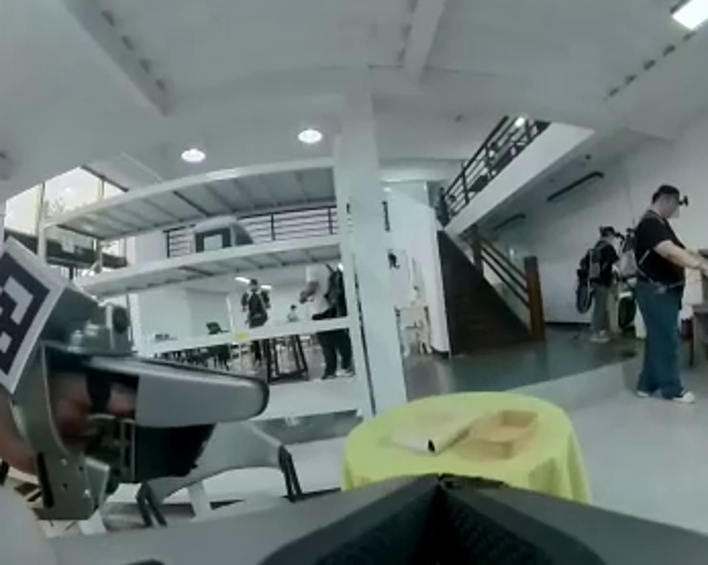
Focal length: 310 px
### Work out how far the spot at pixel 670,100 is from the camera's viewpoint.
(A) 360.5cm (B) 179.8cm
(B) 179.8cm

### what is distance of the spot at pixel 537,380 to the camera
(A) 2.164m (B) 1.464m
(A) 2.164m

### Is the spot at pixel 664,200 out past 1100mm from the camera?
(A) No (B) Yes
(B) Yes

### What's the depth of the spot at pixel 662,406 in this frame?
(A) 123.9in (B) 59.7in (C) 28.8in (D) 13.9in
(B) 59.7in

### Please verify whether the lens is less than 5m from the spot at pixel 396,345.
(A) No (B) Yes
(B) Yes

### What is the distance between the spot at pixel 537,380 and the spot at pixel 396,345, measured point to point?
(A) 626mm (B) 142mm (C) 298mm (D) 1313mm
(D) 1313mm

